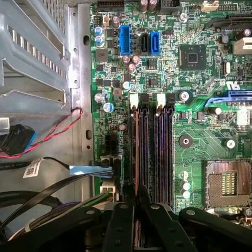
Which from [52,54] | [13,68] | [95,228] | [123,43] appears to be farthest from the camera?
[123,43]

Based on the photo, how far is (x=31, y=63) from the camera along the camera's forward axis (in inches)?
3.93

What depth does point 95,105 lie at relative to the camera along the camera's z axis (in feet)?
0.58

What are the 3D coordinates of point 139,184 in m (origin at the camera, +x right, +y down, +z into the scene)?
(0.011, 0.048, 0.172)

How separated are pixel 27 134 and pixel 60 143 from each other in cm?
4.3

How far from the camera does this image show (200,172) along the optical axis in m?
0.18

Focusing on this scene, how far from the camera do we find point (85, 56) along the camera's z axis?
185mm

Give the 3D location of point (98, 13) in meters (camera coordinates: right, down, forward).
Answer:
(-0.023, -0.094, 0.173)

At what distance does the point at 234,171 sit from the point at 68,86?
6.45 inches

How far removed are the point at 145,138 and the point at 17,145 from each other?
0.10 m

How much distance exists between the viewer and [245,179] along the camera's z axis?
0.602ft

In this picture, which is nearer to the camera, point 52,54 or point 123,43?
point 52,54

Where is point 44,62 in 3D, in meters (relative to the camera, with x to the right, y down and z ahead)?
(-0.047, -0.037, 0.119)

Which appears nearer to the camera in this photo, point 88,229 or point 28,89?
point 88,229

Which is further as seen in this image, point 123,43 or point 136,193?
point 123,43

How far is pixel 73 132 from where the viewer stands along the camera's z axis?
19.0cm

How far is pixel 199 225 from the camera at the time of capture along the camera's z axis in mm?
97

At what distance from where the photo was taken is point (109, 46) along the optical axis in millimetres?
174

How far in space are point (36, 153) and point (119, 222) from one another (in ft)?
0.41

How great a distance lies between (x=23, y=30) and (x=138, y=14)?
0.368 ft

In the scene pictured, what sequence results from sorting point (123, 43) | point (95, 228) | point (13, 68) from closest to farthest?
1. point (13, 68)
2. point (95, 228)
3. point (123, 43)

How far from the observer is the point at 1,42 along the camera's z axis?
0.07m
